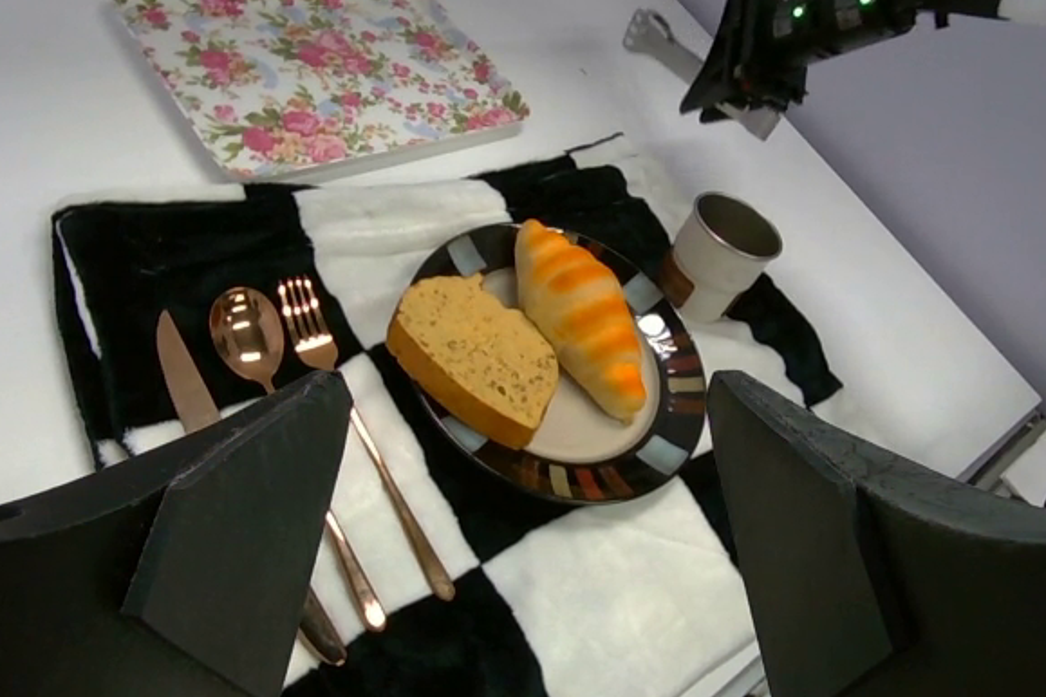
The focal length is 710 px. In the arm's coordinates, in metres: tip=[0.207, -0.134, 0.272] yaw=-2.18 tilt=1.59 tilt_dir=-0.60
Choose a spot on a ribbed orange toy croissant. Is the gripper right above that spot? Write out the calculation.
Ribbed orange toy croissant: pixel (569, 293)
Spot straight below the gripper: (334, 667)
Gap right in the image: about 0.104 m
Gap up in the image: about 0.227 m
Image right, in the arm's axes = (cos(yaw), sin(yaw)) = (cos(-2.18), sin(-2.18)) = (-0.572, -0.820)
Image up, in the arm's axes = (-sin(yaw), cos(yaw)) = (0.820, -0.572)
Move = gap right * image right + gap up * image up = 0.104 * (-0.572, -0.820) + 0.227 * (0.820, -0.572) = (0.127, -0.215) m
New position = tip + move = (0.207, -0.134) + (0.127, -0.215) = (0.334, -0.349) m
Length of the move = sqrt(0.127^2 + (-0.215)^2) = 0.250 m
Lined up (within 0.02 m)? 0.250 >= 0.02, so no
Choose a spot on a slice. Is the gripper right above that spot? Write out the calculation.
Slice: pixel (472, 353)
Spot straight below the gripper: (334, 667)
Gap right in the image: about 0.045 m
Gap up in the image: about 0.172 m
Image right, in the arm's axes = (cos(yaw), sin(yaw)) = (cos(-2.18), sin(-2.18)) = (-0.572, -0.820)
Image up, in the arm's axes = (-sin(yaw), cos(yaw)) = (0.820, -0.572)
Move = gap right * image right + gap up * image up = 0.045 * (-0.572, -0.820) + 0.172 * (0.820, -0.572) = (0.115, -0.135) m
New position = tip + move = (0.207, -0.134) + (0.115, -0.135) = (0.322, -0.269) m
Length of the move = sqrt(0.115^2 + (-0.135)^2) = 0.177 m
Lined up (within 0.02 m)? 0.177 >= 0.02, so no
